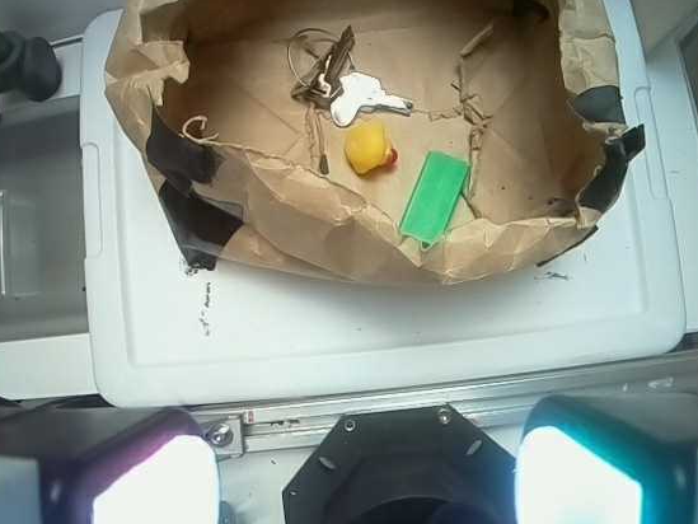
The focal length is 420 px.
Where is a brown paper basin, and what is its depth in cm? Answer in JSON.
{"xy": [307, 218], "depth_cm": 19.0}
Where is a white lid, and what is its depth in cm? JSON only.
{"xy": [384, 331], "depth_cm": 28.3}
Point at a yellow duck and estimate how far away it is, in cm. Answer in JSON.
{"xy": [369, 148], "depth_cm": 27.1}
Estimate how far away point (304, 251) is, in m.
0.216
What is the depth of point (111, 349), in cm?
28.7
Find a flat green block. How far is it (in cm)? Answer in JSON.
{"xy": [431, 196], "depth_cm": 27.6}
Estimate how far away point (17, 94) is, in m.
0.321
